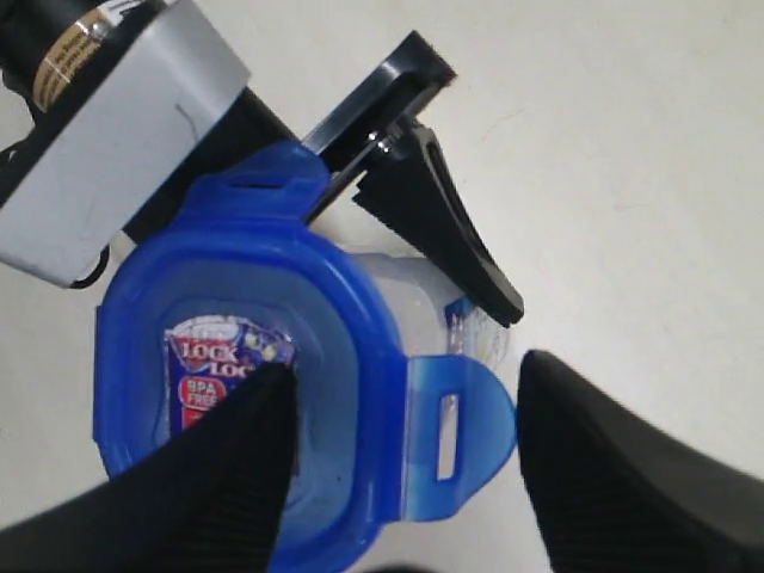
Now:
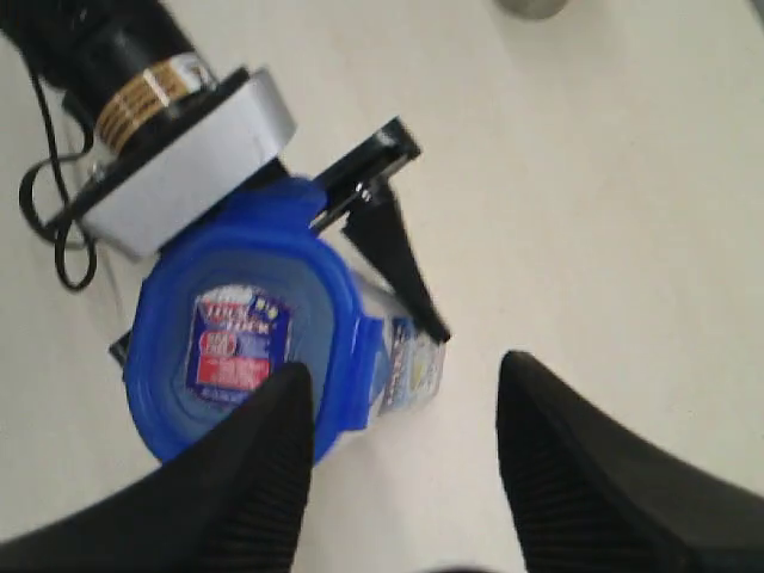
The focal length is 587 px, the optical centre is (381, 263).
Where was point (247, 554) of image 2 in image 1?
on the gripper
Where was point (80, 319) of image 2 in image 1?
hidden
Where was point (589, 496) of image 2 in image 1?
on the gripper
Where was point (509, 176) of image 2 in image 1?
[596, 45]
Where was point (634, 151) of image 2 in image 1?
out of view
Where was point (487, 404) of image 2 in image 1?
[616, 336]
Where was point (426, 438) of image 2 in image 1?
hidden
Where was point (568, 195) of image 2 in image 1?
[681, 52]
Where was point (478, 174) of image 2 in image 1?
[555, 54]
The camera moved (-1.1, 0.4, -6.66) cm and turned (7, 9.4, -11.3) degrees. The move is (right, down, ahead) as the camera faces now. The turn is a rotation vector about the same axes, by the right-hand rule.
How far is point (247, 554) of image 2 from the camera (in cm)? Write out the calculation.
Match in image 1: it moves with the camera, so can't triangulate
Depth ≈ 7.0 cm
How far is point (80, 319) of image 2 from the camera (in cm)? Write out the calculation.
Match in image 1: hidden, so can't triangulate
Depth ≈ 37.9 cm
